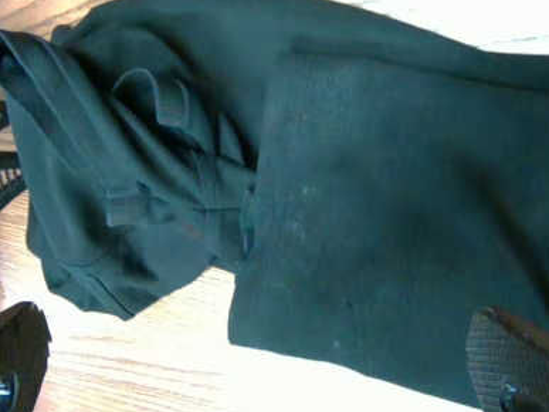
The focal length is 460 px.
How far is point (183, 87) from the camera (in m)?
0.236
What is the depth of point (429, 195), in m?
0.215
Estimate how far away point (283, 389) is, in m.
0.308
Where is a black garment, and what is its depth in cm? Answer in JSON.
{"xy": [417, 178], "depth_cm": 21.7}
